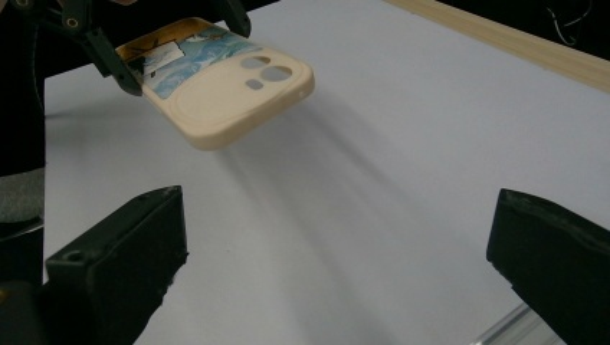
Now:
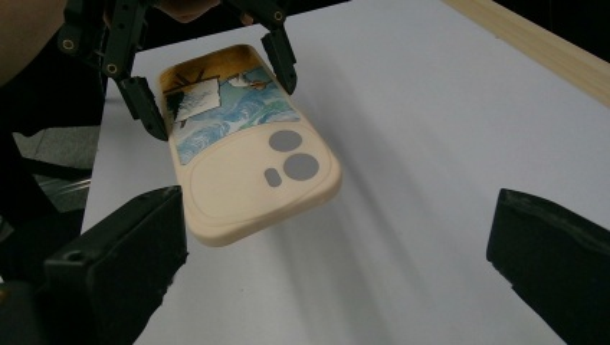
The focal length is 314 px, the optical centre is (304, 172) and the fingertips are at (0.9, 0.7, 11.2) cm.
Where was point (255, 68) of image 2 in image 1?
[207, 28]
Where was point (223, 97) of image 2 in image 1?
[185, 49]
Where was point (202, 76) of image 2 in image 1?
[158, 43]
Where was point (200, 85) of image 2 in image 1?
[159, 48]
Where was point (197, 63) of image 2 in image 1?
[149, 37]
